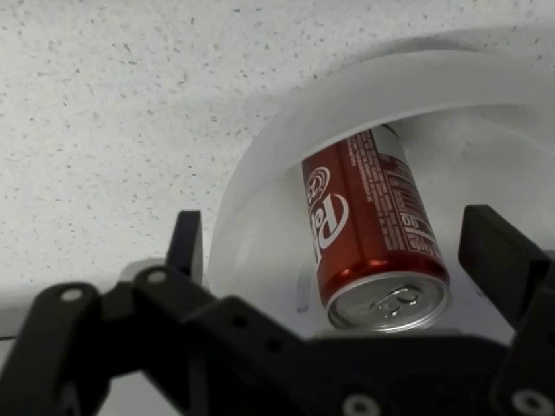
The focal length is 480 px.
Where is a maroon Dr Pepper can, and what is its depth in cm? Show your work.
Location: (369, 225)
Endpoints: (316, 256), (426, 216)
Apparent size = sqrt((426 - 316)^2 + (256 - 216)^2) = 117 px
Actual size ≈ 5.4 cm
Distance = focal length * actual size / apparent size = 480 * 5.4 / 117 = 22.2 cm
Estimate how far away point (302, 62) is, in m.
0.245
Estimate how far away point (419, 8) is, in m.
0.226
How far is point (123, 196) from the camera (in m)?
0.313
